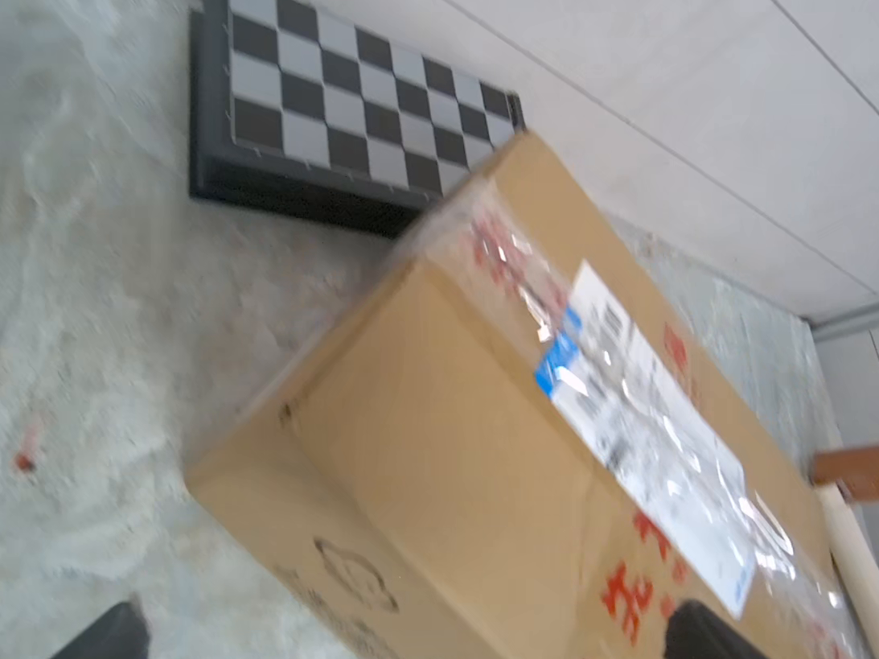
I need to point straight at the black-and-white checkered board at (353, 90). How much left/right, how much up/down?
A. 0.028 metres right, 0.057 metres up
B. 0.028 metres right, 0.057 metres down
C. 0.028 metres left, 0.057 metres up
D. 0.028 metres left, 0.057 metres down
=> C. 0.028 metres left, 0.057 metres up
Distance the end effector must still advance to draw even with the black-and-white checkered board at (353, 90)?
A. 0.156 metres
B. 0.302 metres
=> B. 0.302 metres
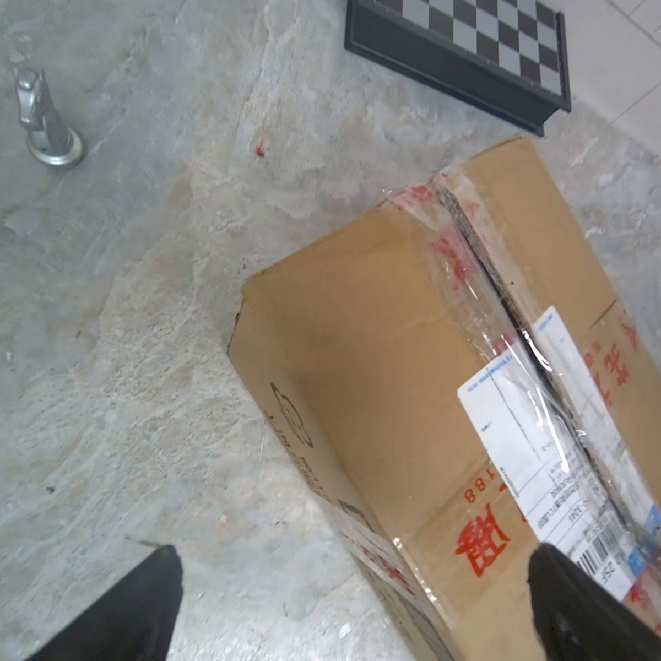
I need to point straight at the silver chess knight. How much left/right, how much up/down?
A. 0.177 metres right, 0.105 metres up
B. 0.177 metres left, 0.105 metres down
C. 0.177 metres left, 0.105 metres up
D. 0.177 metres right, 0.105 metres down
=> C. 0.177 metres left, 0.105 metres up
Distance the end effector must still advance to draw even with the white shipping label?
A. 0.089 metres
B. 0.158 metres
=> A. 0.089 metres
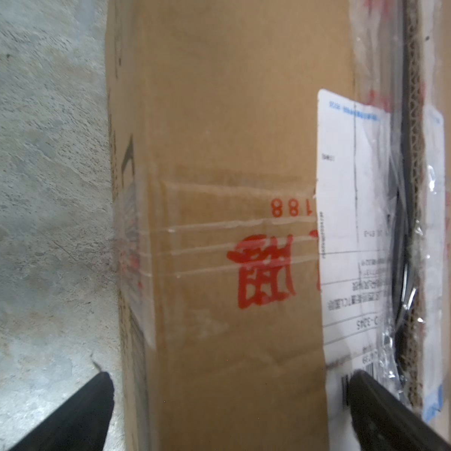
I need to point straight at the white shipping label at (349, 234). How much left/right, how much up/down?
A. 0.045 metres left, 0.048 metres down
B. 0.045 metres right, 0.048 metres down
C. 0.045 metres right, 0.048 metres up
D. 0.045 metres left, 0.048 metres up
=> C. 0.045 metres right, 0.048 metres up
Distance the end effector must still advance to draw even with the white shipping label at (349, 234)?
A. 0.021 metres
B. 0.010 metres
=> A. 0.021 metres
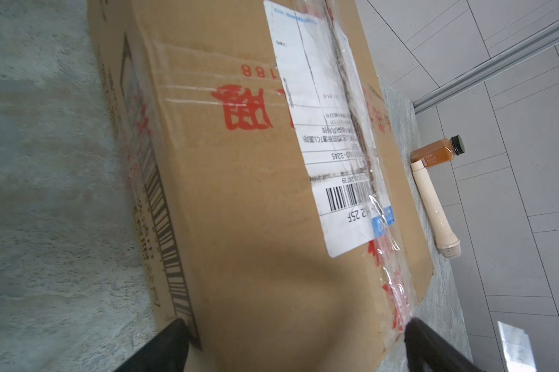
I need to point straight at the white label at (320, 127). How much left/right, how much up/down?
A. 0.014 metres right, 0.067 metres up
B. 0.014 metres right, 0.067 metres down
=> A. 0.014 metres right, 0.067 metres up
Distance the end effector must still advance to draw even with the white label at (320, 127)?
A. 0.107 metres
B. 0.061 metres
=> B. 0.061 metres
